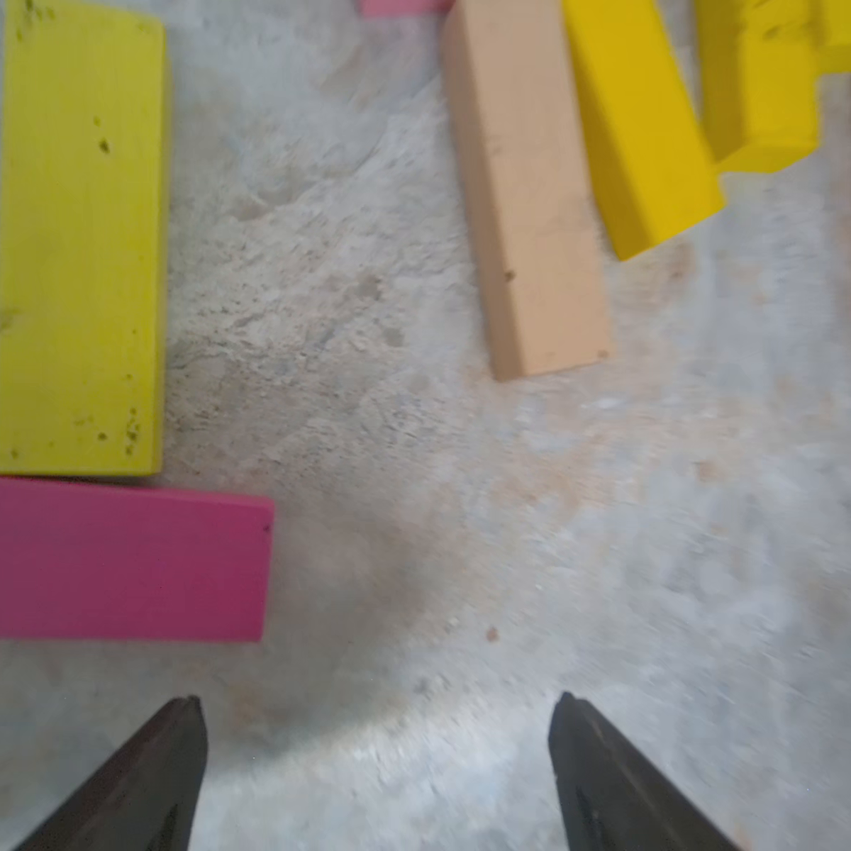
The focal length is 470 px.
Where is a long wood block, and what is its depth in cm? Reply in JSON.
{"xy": [530, 191], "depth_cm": 11.6}
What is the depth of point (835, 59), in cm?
14.9
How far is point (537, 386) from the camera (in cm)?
12.9
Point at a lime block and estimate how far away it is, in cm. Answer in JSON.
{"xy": [81, 237], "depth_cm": 9.0}
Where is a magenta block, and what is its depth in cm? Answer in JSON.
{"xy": [101, 559], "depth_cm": 9.0}
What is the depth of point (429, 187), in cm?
12.1
